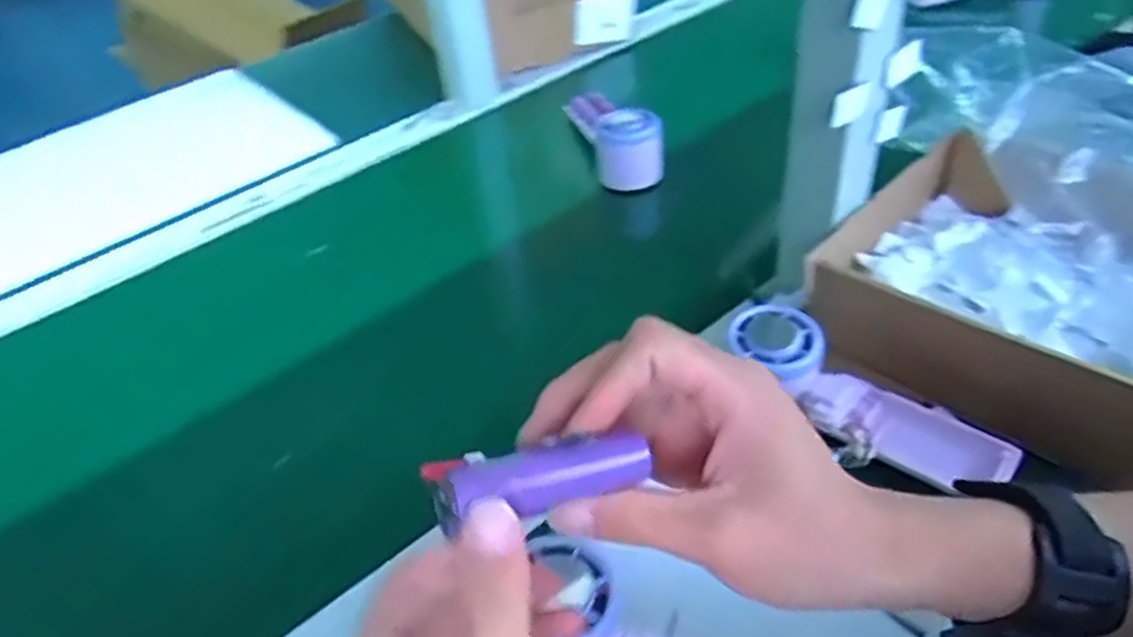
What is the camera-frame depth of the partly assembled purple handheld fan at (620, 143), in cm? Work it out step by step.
Edges: (570, 120), (661, 120)
True size across the view: about 8.6 cm
Apparent size = 661 - 570 = 91 px
Focal length: about 780 px
Distance = focal length * true size / apparent size = 780 * 8.6 / 91 = 73.7 cm
